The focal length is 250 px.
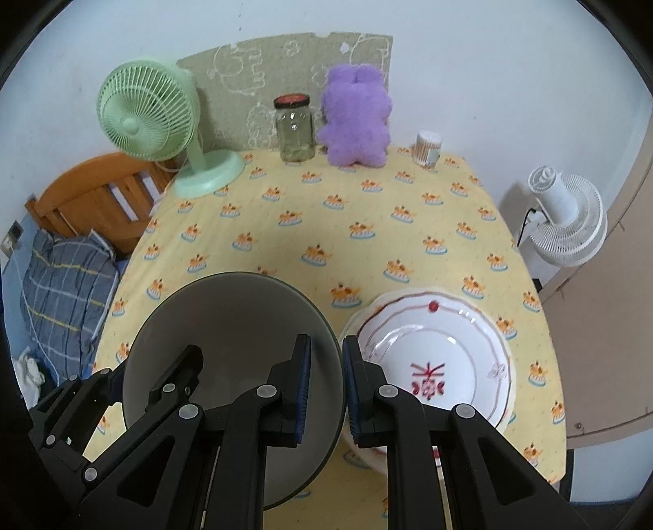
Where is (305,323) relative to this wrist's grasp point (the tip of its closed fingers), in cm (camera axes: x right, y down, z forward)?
(-1.1, -1.5, -0.7)

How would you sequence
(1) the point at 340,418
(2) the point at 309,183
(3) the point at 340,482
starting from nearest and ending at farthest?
(1) the point at 340,418 < (3) the point at 340,482 < (2) the point at 309,183

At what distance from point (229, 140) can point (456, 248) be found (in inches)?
21.70

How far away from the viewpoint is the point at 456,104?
41.6 centimetres

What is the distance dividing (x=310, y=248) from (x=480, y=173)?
562mm

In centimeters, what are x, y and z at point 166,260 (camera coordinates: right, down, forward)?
(-26.2, -3.2, 35.7)

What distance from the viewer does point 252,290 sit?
0.434 feet

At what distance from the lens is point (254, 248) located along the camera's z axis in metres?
0.361

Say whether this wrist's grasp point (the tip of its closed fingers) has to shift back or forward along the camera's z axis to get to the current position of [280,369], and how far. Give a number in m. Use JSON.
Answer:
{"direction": "back", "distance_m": 0.039}

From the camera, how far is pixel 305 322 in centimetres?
12.2

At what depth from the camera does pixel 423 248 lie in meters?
0.352

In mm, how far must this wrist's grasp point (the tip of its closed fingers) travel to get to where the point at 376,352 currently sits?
121

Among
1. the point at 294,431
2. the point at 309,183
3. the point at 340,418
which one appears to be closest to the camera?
the point at 294,431

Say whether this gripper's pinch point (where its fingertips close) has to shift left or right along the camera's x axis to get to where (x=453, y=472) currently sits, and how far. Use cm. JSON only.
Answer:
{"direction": "right", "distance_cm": 3.7}

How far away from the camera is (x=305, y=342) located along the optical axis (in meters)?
0.107

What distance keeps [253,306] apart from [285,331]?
2.3 centimetres

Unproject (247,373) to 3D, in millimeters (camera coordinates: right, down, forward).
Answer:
(-47, 57, 140)

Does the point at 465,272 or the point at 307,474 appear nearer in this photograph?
the point at 307,474

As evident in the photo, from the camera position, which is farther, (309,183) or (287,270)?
(309,183)

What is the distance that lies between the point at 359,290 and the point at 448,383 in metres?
0.158

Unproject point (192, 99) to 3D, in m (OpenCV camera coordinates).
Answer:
(-0.198, -0.268, 0.264)

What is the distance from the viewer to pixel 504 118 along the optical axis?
1.340 ft

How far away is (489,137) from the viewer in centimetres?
46.5

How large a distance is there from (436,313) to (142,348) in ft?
0.860

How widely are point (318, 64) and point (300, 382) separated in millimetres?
553

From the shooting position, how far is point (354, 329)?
0.250 m

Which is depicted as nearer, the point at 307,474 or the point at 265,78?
the point at 307,474
